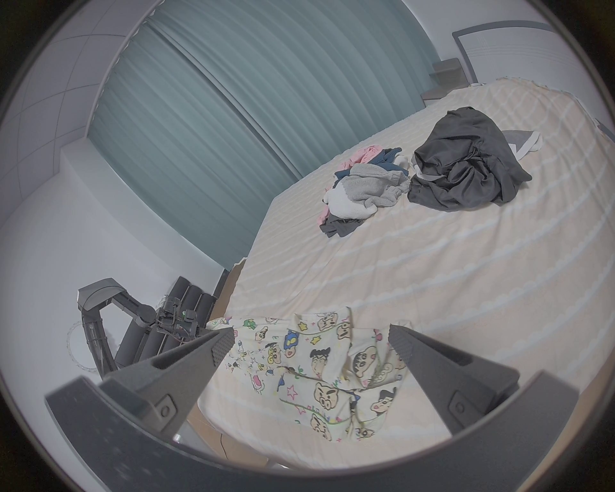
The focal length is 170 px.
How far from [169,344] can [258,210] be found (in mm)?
1684

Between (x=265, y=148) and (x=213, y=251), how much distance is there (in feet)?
4.841

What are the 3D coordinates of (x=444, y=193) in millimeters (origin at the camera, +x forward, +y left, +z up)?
(320, -331, 127)

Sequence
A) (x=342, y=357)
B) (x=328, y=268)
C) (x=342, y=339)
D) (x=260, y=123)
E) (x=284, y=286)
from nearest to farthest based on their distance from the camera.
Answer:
(x=342, y=357), (x=342, y=339), (x=328, y=268), (x=284, y=286), (x=260, y=123)

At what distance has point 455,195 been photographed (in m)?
0.277

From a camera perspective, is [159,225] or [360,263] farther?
[159,225]

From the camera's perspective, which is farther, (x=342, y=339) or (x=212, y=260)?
(x=212, y=260)

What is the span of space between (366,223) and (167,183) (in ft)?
6.679

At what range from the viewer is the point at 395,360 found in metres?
0.210

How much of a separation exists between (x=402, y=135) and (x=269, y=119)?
1.014m

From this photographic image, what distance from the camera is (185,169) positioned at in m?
1.351

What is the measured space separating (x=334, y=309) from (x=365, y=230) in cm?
23.3

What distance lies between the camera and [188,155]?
126.5 centimetres

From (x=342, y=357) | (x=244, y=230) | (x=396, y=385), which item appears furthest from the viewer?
(x=244, y=230)

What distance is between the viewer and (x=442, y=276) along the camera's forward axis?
0.795ft

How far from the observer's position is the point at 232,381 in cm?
36.0

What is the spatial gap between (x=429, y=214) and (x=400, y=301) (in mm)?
229

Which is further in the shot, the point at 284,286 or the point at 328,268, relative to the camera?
the point at 284,286

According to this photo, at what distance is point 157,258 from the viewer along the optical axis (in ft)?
4.822

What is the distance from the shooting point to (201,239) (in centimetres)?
188.7

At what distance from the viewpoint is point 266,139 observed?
121.3cm

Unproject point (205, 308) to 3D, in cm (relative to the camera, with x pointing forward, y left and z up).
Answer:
(171.0, 120.5, -74.4)

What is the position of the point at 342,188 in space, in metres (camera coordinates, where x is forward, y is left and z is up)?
(0.483, -0.108, 0.174)
